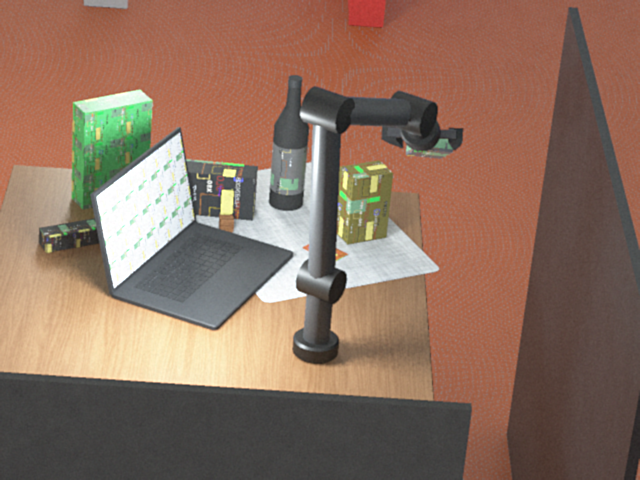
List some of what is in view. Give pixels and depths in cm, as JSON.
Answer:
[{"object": "block", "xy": [226, 222], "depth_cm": 441.4}]

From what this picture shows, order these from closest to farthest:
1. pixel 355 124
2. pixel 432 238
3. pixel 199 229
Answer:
pixel 355 124, pixel 199 229, pixel 432 238

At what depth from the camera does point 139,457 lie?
3.409m

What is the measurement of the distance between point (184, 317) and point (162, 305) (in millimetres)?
59

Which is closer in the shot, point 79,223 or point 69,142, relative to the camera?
point 79,223

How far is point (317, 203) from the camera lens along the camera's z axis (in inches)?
151.16

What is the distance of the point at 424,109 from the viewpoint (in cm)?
383.5

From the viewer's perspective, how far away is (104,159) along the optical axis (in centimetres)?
443.5

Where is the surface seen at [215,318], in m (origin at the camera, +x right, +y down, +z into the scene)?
(-0.205, 0.154, 4.099)

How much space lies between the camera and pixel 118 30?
686.0 cm

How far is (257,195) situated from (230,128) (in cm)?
173.4

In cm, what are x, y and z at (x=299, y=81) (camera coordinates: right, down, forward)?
(-4.3, -33.5, 440.6)

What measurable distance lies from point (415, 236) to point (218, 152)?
5.795 ft

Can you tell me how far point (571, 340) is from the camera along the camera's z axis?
13.382ft

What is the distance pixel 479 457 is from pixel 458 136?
3.613 feet

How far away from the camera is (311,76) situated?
6661mm

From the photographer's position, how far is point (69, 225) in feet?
14.198

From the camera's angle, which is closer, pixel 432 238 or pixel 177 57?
pixel 432 238
